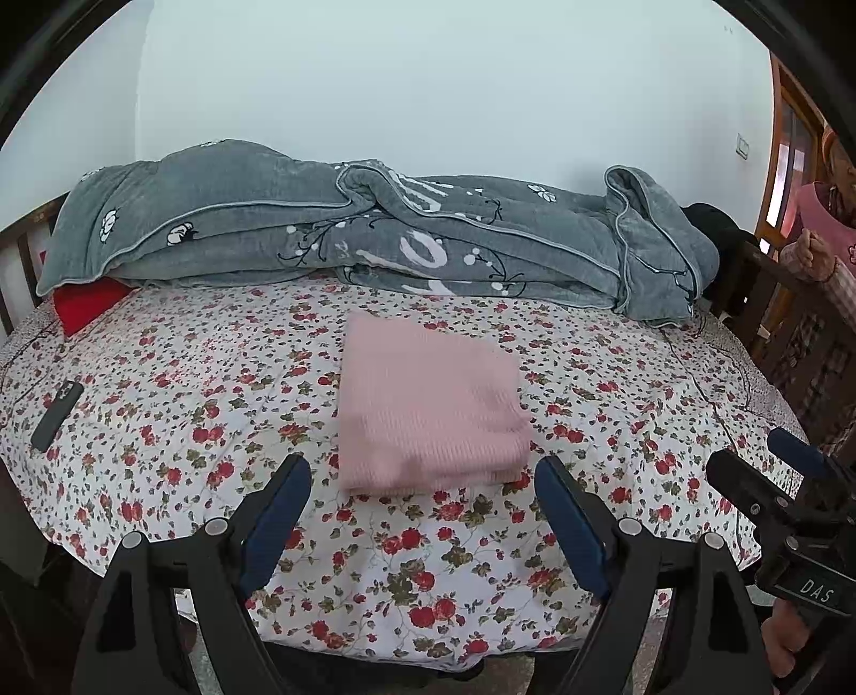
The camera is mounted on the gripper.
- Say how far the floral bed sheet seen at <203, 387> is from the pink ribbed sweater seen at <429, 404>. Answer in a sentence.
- The segment joining the floral bed sheet seen at <203, 387> and the pink ribbed sweater seen at <429, 404> has a length of 30.9cm.
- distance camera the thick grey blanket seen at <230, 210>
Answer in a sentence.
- The distance between the lens and the thick grey blanket is 49.9cm.
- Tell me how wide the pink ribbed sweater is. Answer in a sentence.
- The real width of the pink ribbed sweater is roughly 18.2cm.
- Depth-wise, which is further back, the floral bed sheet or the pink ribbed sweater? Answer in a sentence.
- Looking at the floral bed sheet and the pink ribbed sweater, the one further back is the floral bed sheet.
